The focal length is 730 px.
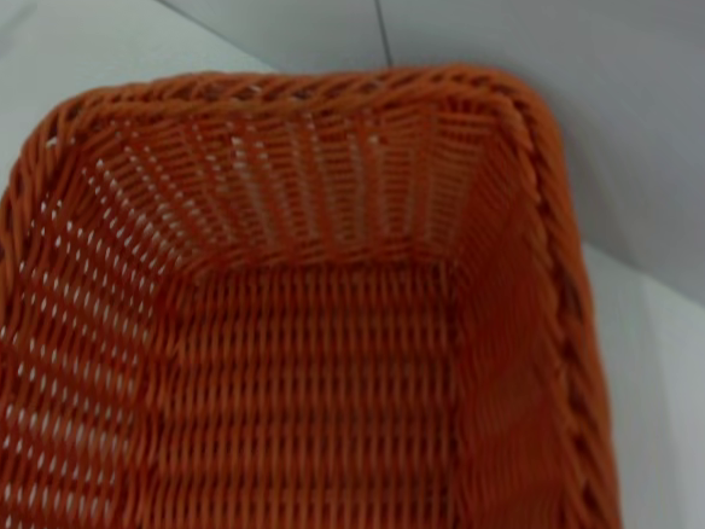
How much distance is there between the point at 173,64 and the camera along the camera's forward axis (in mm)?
449

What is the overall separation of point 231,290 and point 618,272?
192 millimetres

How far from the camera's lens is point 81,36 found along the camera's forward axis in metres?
0.476

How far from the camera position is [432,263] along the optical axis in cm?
36.1

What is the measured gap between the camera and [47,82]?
46.2cm

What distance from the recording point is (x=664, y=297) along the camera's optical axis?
33.8 cm

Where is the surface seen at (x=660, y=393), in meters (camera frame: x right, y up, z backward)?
(0.134, -0.056, -0.319)

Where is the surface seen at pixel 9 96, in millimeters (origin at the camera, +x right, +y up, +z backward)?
(-214, 105, -462)

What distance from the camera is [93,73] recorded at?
459mm

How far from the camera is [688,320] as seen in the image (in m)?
0.331

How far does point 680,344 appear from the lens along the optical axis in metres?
0.326

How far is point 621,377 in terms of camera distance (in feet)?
1.067

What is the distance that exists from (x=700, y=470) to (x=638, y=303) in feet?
0.253

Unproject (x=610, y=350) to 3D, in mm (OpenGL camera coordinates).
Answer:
(117, -39, -332)
